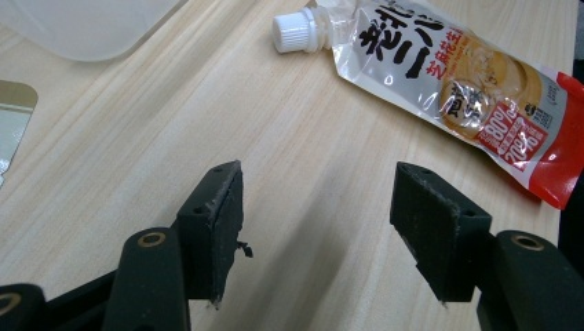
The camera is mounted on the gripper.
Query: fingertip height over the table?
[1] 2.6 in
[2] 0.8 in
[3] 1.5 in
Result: 2
